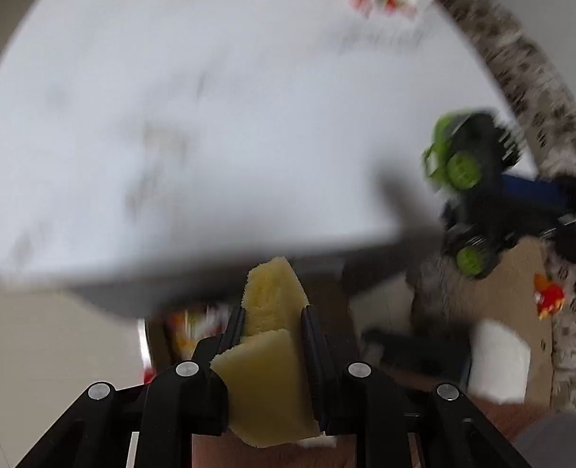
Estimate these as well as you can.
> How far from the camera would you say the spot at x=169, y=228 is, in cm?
16.5cm, roughly.
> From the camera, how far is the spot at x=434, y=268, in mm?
1006mm or so.
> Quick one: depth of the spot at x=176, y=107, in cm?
18.5cm from the camera.
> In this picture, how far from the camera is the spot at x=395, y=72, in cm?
That's 28.5cm.
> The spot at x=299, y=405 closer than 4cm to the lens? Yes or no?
No
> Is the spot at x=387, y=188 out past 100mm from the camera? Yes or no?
Yes
